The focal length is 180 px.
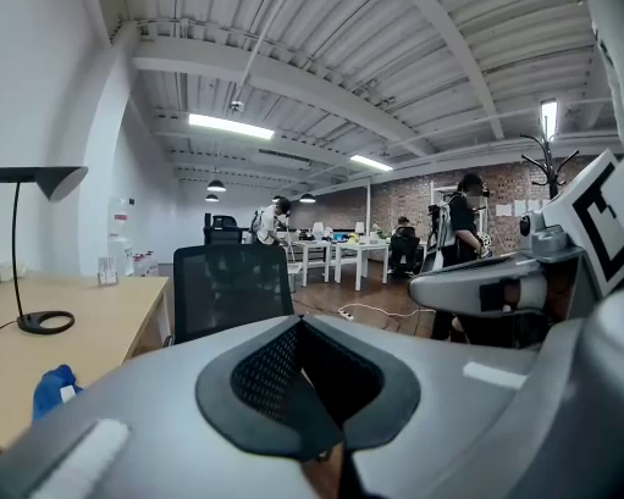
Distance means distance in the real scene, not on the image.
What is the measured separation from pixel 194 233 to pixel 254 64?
4422mm

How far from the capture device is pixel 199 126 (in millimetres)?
2582

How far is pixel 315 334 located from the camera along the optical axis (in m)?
0.09

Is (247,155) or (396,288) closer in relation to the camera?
(396,288)

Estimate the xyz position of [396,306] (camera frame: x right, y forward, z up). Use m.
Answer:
(1.156, 2.422, -0.801)

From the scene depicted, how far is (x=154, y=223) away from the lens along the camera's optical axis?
10.047 feet

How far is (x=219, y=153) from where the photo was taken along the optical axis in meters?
3.81

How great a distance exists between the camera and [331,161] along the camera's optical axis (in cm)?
439.9

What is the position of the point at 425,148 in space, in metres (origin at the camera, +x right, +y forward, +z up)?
(2.528, 3.340, 2.130)

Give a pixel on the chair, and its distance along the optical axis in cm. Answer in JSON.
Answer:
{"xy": [231, 286], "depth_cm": 72.2}

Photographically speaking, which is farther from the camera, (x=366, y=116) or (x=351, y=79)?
(x=366, y=116)

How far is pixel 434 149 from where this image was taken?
3563 mm

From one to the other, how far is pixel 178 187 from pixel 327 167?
13.911 ft

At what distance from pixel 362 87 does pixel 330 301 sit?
9.972 feet

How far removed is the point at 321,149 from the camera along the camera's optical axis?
4138mm

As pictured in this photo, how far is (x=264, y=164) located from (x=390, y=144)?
3049mm

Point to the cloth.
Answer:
(54, 391)

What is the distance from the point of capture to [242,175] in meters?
4.78

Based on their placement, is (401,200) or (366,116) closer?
(366,116)
